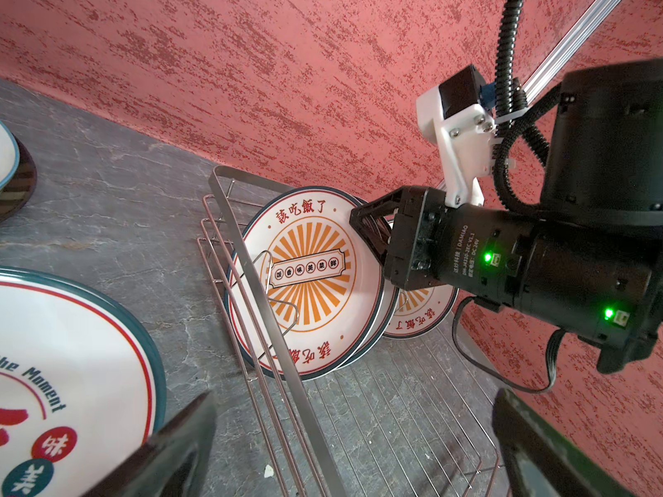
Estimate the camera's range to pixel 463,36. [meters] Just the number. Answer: 0.565
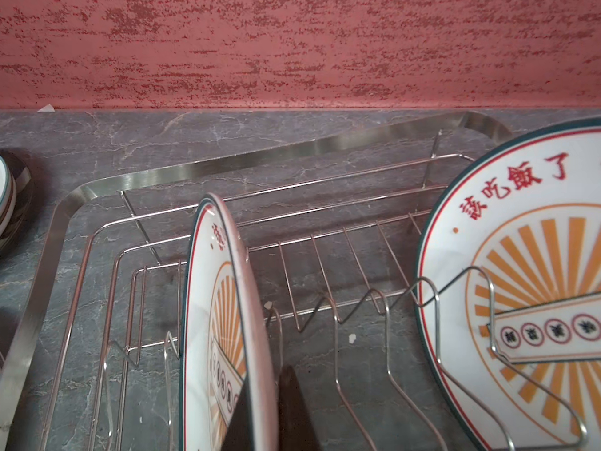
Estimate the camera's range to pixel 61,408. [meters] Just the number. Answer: 0.215
